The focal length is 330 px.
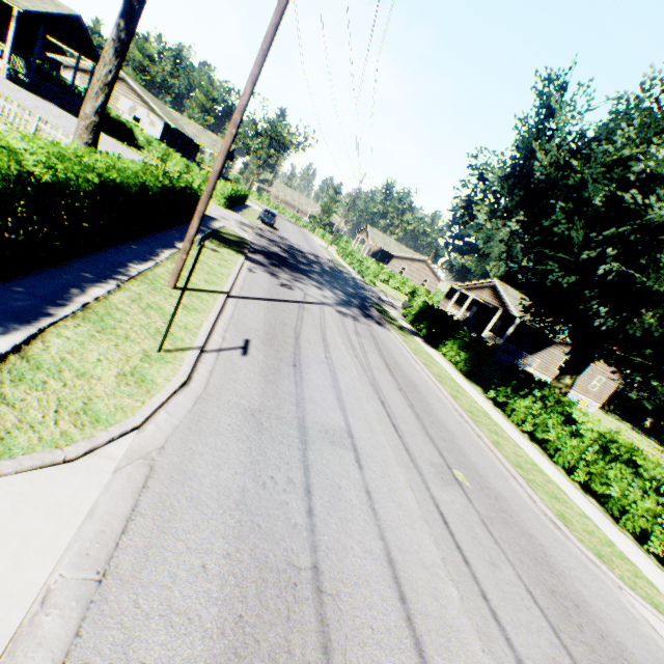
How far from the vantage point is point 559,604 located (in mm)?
5367

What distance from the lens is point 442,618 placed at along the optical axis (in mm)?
4066

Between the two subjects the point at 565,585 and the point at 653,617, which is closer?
the point at 565,585

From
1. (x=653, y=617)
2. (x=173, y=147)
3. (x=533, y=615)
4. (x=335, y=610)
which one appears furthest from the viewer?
(x=173, y=147)

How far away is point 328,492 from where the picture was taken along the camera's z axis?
5.00 meters

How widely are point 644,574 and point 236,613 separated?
9.76 m

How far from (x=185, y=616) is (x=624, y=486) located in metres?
12.5

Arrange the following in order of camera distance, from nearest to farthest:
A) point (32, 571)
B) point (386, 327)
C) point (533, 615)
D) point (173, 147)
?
1. point (32, 571)
2. point (533, 615)
3. point (386, 327)
4. point (173, 147)

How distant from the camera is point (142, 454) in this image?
4.00 metres

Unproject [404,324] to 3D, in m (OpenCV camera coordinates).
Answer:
(5.01, -0.54, 23.08)

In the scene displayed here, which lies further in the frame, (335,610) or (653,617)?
(653,617)

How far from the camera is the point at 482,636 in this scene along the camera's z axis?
413 cm

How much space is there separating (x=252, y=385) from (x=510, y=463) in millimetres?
7900

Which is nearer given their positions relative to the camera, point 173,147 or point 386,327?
point 386,327

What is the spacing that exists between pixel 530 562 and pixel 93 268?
10.6 meters

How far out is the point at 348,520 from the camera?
4707mm

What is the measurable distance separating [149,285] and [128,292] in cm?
87

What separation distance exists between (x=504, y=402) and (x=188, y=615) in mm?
16172

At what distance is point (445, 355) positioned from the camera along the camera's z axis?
768 inches

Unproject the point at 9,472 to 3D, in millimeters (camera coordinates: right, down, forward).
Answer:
(-2991, 1305, 3082)

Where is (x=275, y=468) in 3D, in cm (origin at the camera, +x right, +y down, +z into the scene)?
(-83, 201, 489)

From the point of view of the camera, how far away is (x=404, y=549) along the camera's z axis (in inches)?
187

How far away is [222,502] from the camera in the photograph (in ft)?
13.0
